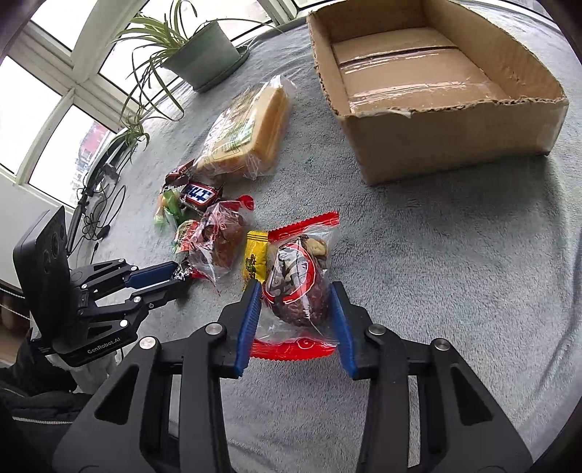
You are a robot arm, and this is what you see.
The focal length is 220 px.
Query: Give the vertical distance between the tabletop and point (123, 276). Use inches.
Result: It's 2.0 inches up.
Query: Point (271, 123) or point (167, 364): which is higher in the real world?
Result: Point (167, 364) is higher.
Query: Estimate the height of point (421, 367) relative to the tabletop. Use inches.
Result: Its height is 1.7 inches.
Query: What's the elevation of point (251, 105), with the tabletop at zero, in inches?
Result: Its height is 1.4 inches.
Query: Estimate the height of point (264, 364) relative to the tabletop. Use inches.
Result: It's 0.0 inches up.
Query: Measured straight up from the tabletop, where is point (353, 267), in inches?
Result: Its height is 0.0 inches.
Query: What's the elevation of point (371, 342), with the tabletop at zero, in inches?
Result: Its height is 1.8 inches.
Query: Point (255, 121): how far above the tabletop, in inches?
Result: Its height is 1.2 inches.
